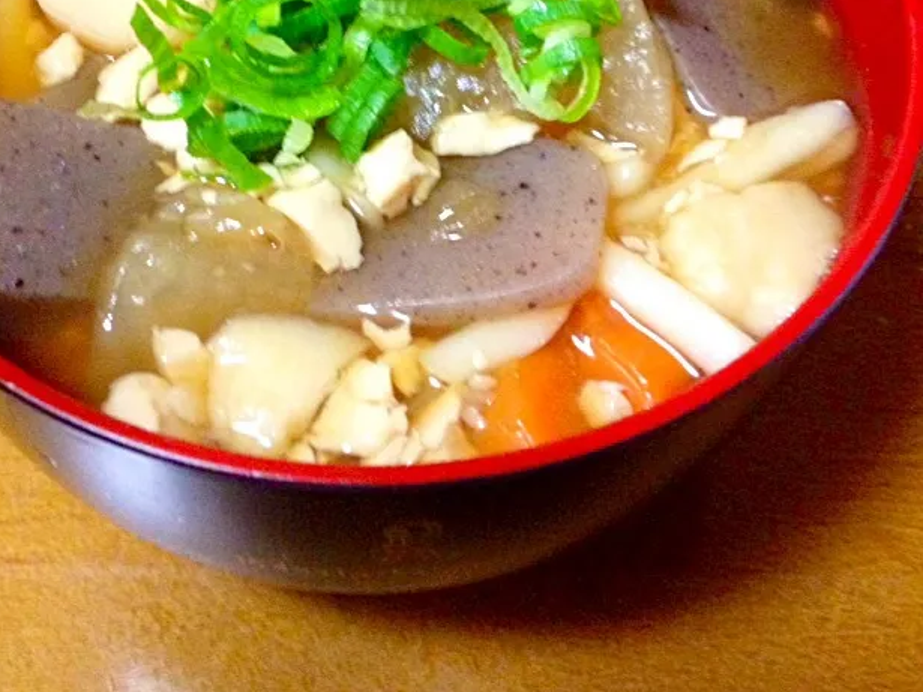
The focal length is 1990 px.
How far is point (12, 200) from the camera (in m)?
0.21
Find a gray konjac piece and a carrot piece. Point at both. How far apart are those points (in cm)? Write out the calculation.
Gray konjac piece: at (482, 242), depth ≈ 21.4 cm
Carrot piece: at (566, 370), depth ≈ 21.7 cm
Gap in the image plane ≈ 1.7 cm
Depth gap = 21.7 − 21.4 = 0.3 cm
Distance = √(gap in the image plane² + depth gap²) = √(1.7² + 0.3²) = 1.7 cm
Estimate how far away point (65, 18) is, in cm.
24.0
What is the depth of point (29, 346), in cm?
21.2
